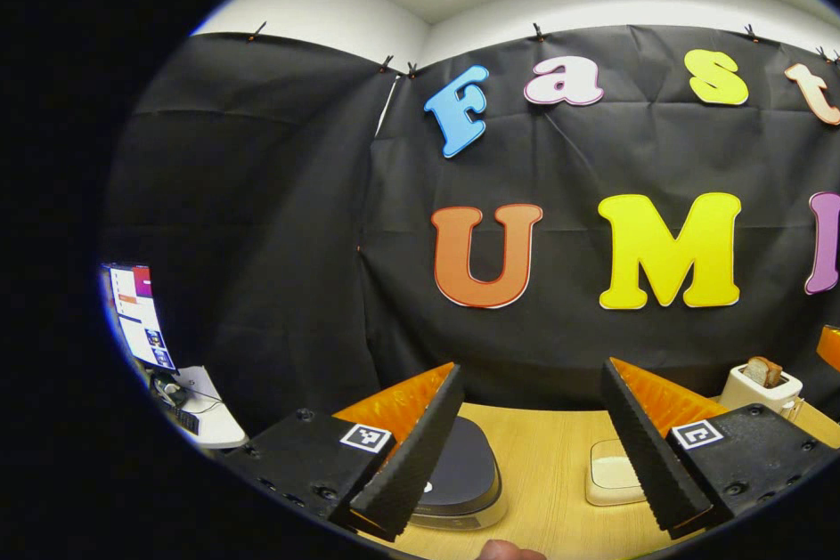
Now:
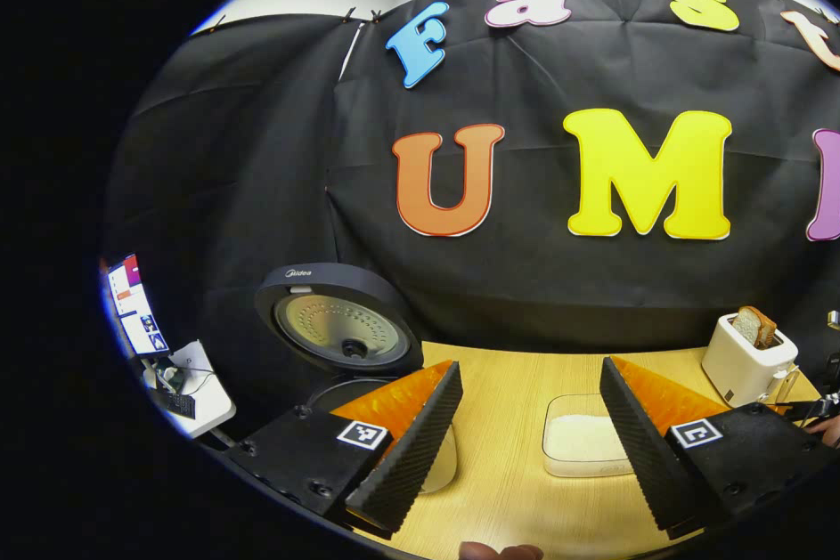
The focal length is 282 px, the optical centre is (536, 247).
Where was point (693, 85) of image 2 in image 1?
[708, 166]
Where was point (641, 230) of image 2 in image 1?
[664, 302]
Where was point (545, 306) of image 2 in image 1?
[577, 370]
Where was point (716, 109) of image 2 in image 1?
[728, 188]
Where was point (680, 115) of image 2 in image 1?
[698, 198]
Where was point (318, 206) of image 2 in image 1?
[349, 264]
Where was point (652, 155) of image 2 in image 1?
[674, 236]
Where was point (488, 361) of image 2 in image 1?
[521, 416]
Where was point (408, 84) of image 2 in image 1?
[447, 153]
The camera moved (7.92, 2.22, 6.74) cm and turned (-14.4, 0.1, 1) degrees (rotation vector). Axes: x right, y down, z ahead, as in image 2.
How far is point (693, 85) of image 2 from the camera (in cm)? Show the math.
In image 1: (708, 166)
Lens distortion: too large to triangulate
Estimated depth ≈ 39.9 cm
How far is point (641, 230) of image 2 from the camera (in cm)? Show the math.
In image 1: (664, 302)
Lens distortion: too large to triangulate
Estimated depth ≈ 50.4 cm
